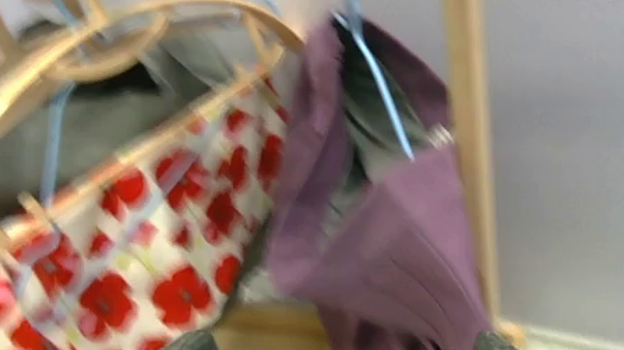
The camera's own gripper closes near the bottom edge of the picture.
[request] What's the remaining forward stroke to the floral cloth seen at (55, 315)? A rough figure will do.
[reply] 0.20 m.
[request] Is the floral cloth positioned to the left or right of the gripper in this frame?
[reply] Left.
